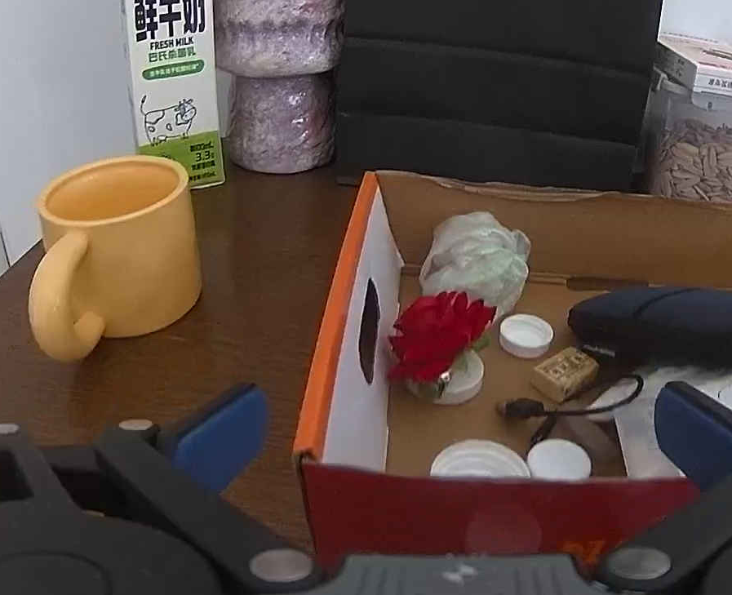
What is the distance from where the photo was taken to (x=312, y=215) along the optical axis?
475mm

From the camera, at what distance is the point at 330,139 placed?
1.794 ft

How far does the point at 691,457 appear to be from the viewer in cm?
10.7

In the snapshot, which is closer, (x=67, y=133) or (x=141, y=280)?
(x=141, y=280)

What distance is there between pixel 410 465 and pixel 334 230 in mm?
230

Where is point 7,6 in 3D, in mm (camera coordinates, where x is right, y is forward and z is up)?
(-470, 609, 344)

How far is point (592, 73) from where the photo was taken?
0.435 metres

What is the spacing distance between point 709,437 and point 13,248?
36.81 inches

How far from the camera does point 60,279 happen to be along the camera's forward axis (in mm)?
277

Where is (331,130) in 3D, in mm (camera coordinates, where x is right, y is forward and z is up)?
(-33, 543, 150)

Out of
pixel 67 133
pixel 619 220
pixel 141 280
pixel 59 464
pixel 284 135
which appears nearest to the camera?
pixel 59 464

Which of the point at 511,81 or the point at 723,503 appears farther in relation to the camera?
the point at 511,81

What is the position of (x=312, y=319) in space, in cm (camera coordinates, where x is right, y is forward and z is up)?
(-3.2, 36.2, -1.3)

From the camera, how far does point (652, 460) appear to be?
0.207m

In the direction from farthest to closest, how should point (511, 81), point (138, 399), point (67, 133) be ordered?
point (67, 133), point (511, 81), point (138, 399)

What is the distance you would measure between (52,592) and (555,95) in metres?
0.481

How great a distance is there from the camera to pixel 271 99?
0.506m

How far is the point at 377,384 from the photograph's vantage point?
28.3cm

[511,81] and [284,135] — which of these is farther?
[284,135]

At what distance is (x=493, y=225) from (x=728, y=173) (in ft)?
0.864

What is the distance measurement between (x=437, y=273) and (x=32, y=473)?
28.8 centimetres

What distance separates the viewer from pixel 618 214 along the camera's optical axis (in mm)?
357

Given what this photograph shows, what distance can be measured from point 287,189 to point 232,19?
0.152 metres
